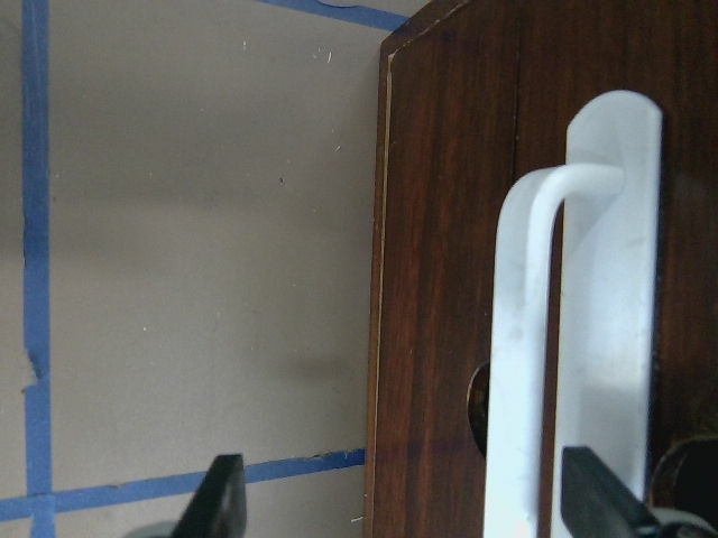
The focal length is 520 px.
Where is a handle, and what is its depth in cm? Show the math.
Position in the image: (607, 182)
Endpoints: (494, 311), (650, 318)
Size in pixels = √((650 − 494)² + (318 − 311)²) = 156 px
Actual size ≈ 3.8 cm
Distance = focal length × actual size ÷ size in pixels = 520 × 3.8 ÷ 156 = 12.7 cm
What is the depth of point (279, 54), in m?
0.262
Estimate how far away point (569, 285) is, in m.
0.149
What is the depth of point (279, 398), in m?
0.273
